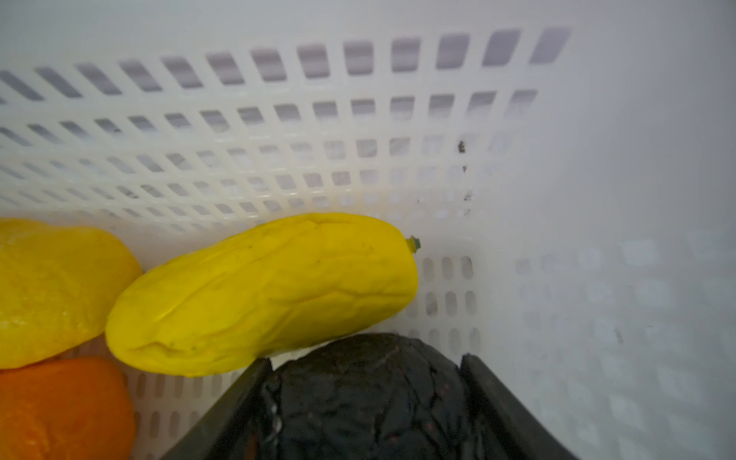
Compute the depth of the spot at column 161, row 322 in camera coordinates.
8.8 cm.
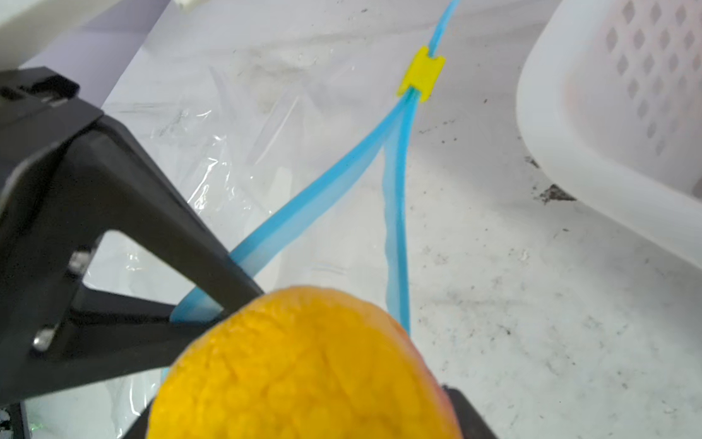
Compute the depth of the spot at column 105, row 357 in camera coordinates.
11.4 cm.
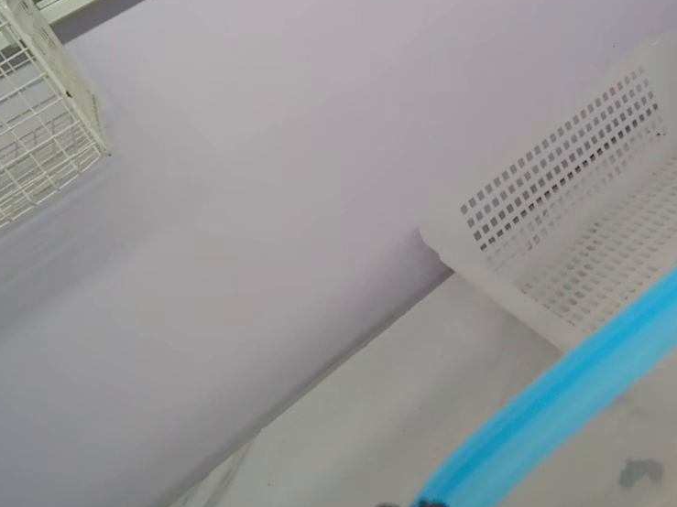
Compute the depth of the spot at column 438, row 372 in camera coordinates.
56.0 cm.
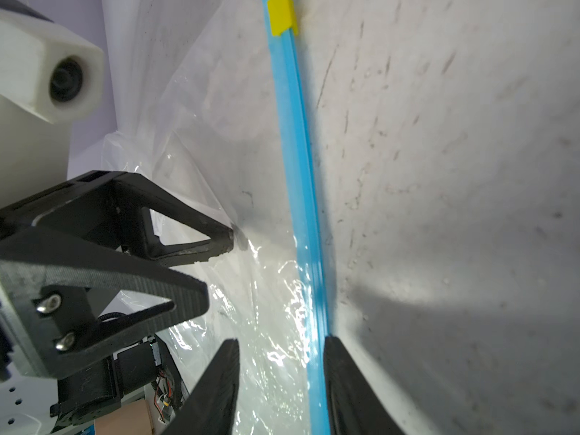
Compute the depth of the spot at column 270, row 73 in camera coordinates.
11.7 cm.
